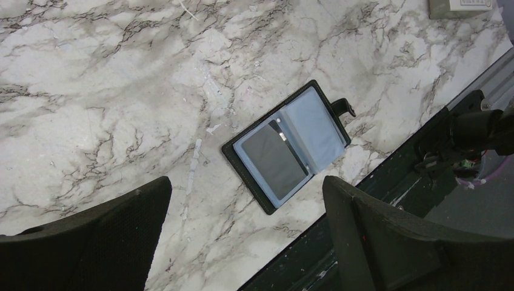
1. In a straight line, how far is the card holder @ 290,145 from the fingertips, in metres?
Around 0.185 m.
